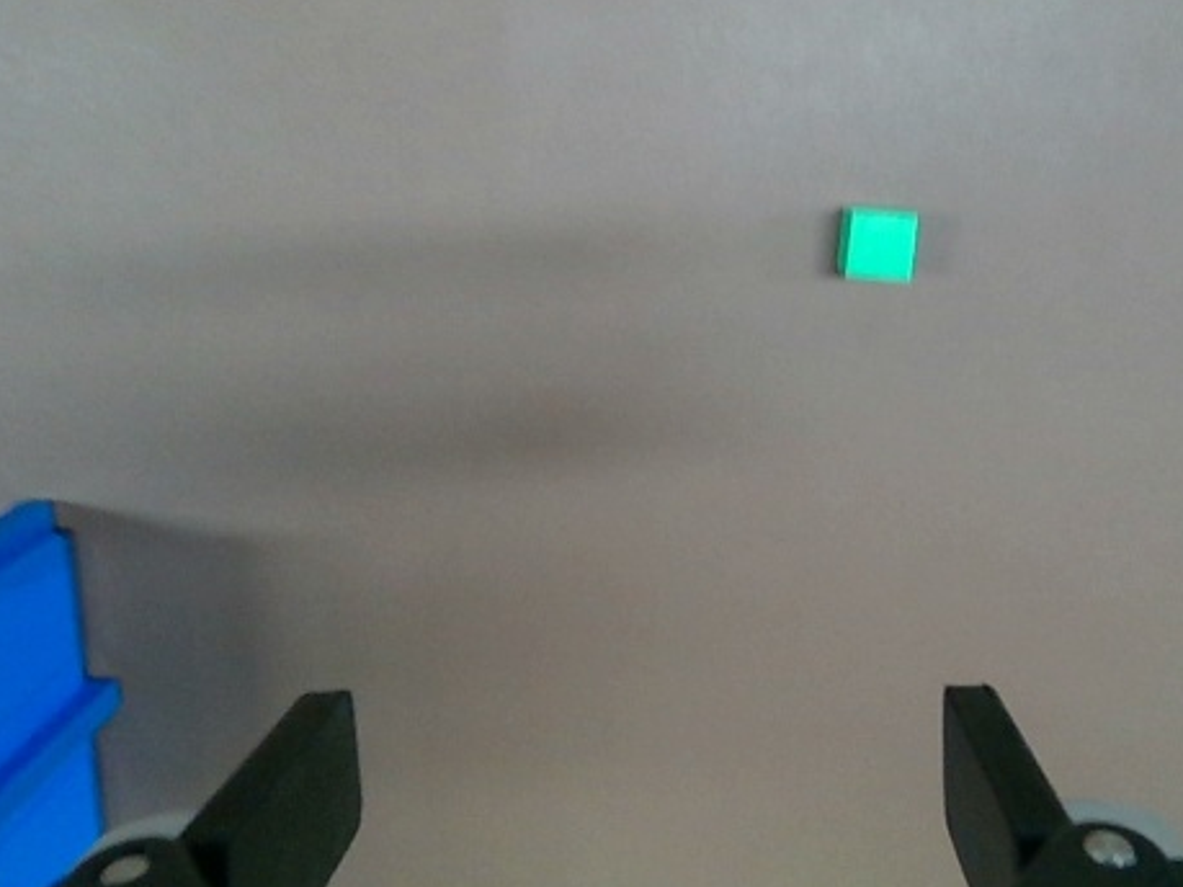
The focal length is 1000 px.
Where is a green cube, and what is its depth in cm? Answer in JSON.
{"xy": [880, 248], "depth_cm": 53.6}
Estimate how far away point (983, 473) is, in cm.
58.8
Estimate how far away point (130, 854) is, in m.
0.107
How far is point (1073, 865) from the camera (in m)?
0.101
